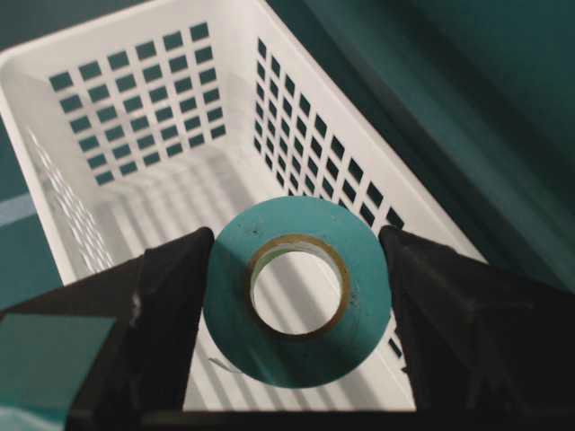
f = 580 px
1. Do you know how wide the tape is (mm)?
45
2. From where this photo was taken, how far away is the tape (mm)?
138
